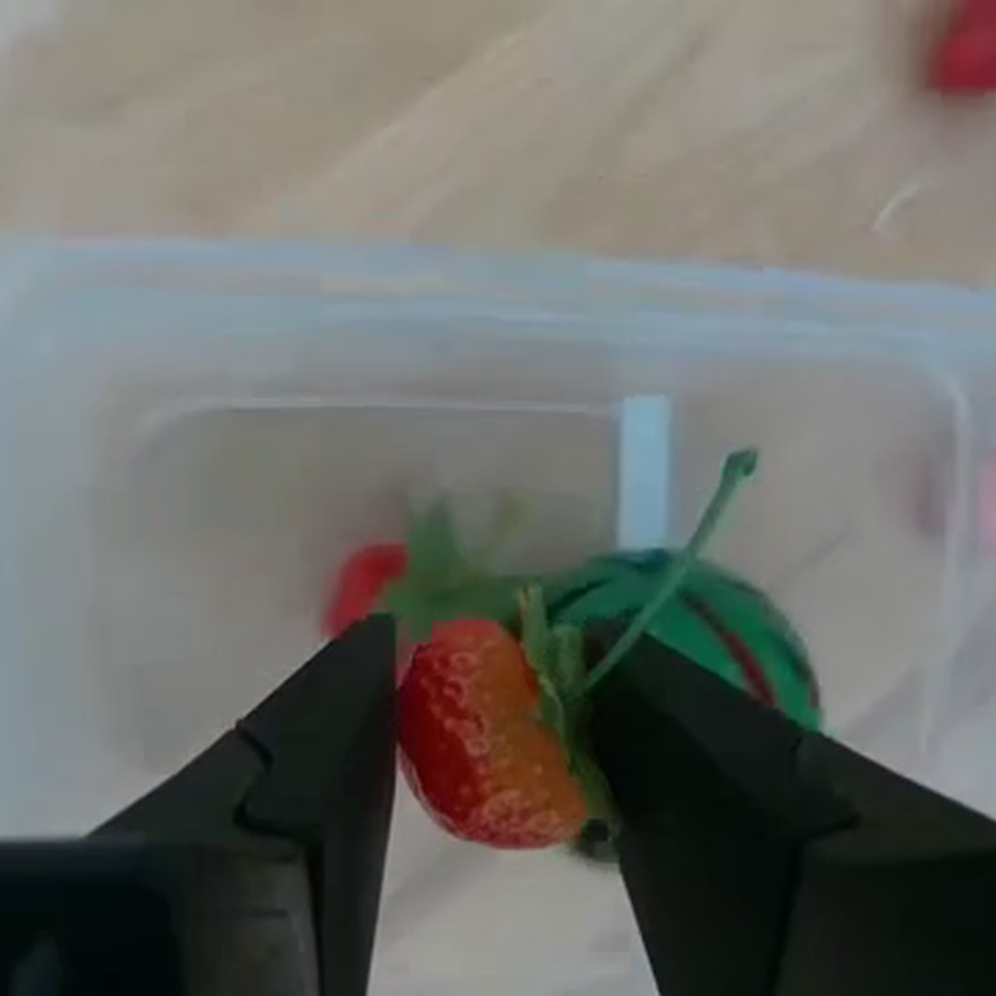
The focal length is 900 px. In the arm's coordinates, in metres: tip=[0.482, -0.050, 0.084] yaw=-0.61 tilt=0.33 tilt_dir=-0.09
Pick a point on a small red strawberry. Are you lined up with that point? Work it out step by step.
Small red strawberry: pixel (374, 565)
Going straight down, the gripper lands at: (499, 661)
Gap right in the picture ~ 0.004 m
Gap up in the picture ~ -0.009 m (as if seen from straight overhead; perspective puts the point's pixel above the landing spot)
Picture right, in the arm's axes = (cos(yaw), sin(yaw)) = (cos(-0.61), sin(-0.61)) = (0.820, -0.573)
Picture up, in the arm's axes = (-sin(yaw), cos(yaw)) = (0.573, 0.820)
Move = gap right * picture right + gap up * picture up = 0.004 * (0.820, -0.573) + (-0.009) * (0.573, 0.820) = (-0.002, -0.010) m
New position = tip + move = (0.482, -0.050) + (-0.002, -0.010) = (0.480, -0.060) m
Length of the move = sqrt((-0.002)**2 + (-0.010)**2) = 0.010 m
Lined up (within 0.02 m)? 0.010 < 0.02, so yes
